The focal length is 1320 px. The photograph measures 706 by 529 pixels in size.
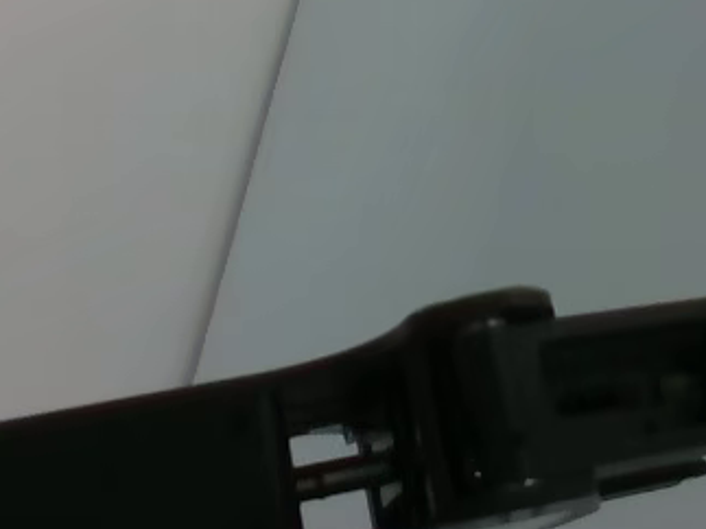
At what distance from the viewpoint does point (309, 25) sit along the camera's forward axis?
89.2 cm

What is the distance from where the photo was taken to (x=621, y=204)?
63.9 cm

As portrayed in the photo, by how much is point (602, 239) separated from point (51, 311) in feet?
1.112

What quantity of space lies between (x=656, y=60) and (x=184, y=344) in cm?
36.3

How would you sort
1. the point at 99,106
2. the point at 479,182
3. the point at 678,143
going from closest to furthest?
the point at 678,143 → the point at 479,182 → the point at 99,106

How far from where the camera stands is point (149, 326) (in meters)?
0.839

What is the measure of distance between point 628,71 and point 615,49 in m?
0.018

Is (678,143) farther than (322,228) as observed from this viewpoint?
No

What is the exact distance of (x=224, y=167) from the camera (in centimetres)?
87.5

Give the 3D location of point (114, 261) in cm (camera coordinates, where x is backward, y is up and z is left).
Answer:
(-82.5, 0.3, 14.4)

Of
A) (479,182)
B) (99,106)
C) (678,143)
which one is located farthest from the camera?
(99,106)

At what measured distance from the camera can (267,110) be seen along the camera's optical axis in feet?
2.932

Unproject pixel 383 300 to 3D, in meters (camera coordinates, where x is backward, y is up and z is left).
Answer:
(-0.751, -0.020, -0.017)

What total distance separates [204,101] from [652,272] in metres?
0.363

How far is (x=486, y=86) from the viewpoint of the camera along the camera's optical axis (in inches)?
29.13

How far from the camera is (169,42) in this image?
85.0 centimetres

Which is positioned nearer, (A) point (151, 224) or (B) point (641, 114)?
(B) point (641, 114)

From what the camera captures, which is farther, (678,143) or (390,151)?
(390,151)

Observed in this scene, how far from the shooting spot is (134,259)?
834mm

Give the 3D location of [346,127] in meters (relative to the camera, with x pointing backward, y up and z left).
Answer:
(-0.826, 0.085, 0.004)

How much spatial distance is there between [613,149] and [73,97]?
13.37 inches

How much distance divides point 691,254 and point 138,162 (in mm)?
378

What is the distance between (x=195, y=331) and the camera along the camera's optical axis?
2.826 feet
